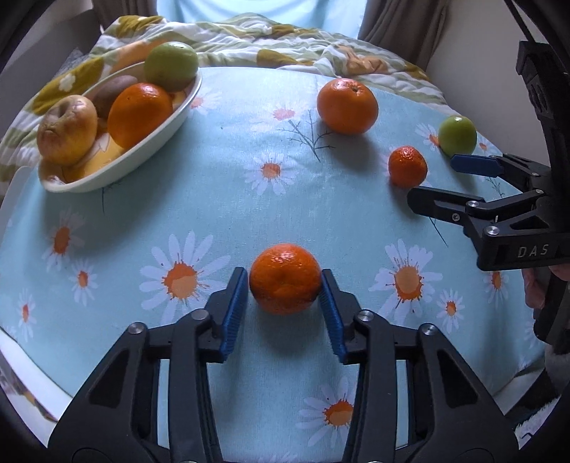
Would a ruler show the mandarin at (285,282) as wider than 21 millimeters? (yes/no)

Yes

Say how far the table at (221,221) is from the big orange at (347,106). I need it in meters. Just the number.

0.134

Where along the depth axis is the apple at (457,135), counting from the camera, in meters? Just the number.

0.178

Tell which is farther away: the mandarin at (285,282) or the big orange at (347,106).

big orange

